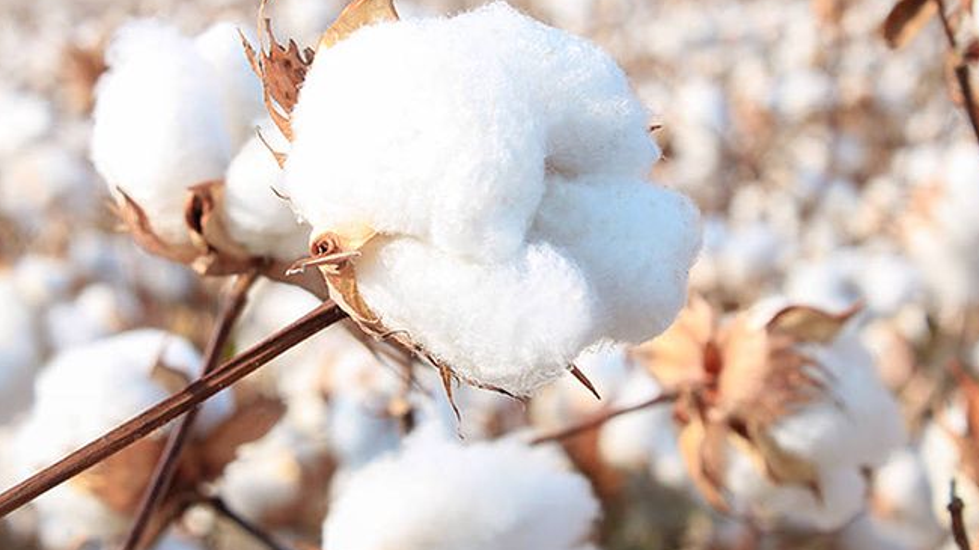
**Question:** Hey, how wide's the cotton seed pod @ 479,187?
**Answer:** 6.3 centimeters

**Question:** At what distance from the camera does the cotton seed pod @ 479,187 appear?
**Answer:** 39.7 centimeters

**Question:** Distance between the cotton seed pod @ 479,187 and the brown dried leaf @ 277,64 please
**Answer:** 5.6 centimeters

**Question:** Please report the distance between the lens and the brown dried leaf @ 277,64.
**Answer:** 43.3 centimeters

